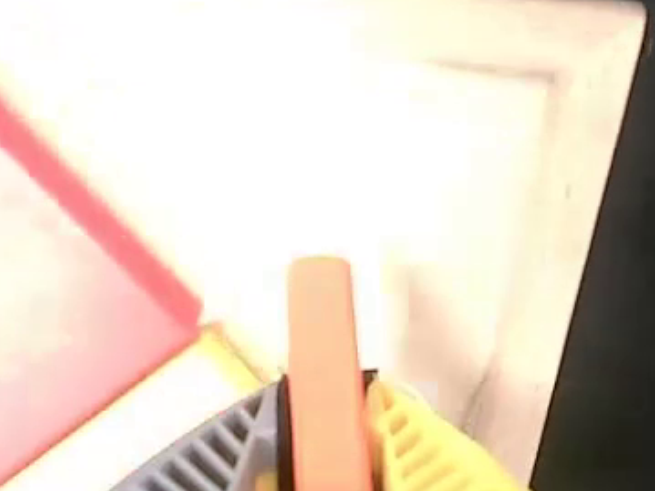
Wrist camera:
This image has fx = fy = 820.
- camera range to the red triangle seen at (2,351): 152 mm
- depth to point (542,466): 168 mm
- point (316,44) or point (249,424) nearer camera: Point (249,424)
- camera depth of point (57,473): 161 mm
